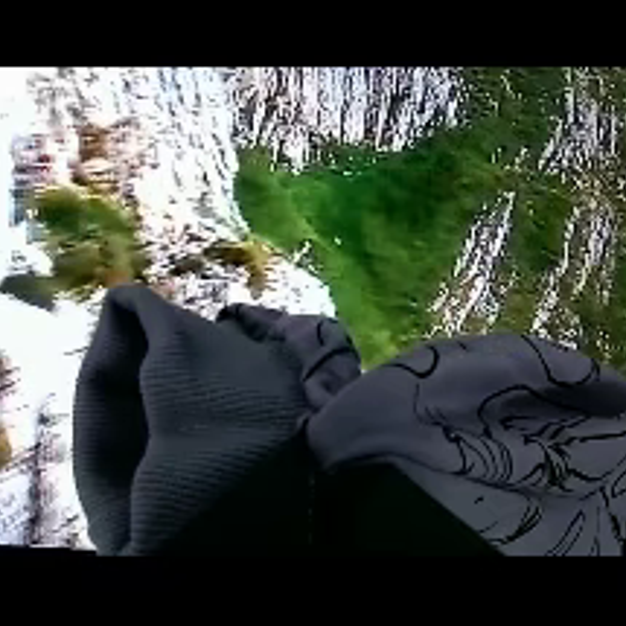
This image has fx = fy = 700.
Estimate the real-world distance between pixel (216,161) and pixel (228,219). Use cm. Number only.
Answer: 3.4
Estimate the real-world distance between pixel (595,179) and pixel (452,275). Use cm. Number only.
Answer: 10.6
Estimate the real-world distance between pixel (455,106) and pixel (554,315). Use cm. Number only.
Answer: 14.0
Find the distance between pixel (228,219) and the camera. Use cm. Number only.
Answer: 39.8
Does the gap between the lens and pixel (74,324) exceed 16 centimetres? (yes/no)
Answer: yes
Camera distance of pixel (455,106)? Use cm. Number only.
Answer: 42.2
